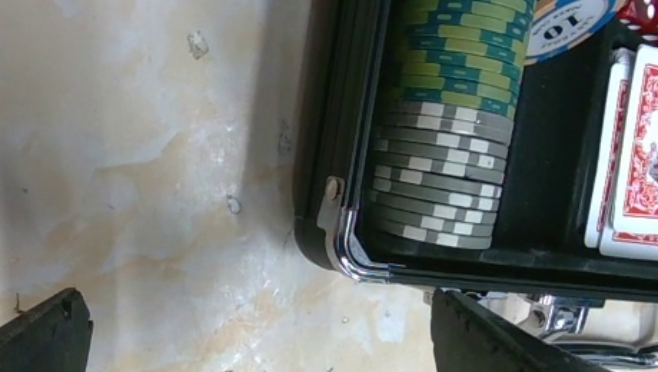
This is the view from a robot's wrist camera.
Is it more than 40 centimetres from the camera to the point at [618, 73]? Yes or no?

no

I'd like the distance from the camera to the point at [116, 198]. Answer in centimeters.

16.6

I need to know: is the point at [475, 289] nearer the camera than the point at [53, 87] is? Yes or no?

no

what depth is the point at [369, 221] at
Answer in centimeters.

17.0

For my depth test, please say which of the point at [206, 366] and the point at [399, 349] is the farther object.

point at [399, 349]

how far is the point at [53, 87] from the point at [399, 349] in real life
Answer in centimeters.

14.5

How much is the distance from the point at [618, 73] to the point at [369, 221], in centimeters?

11.1

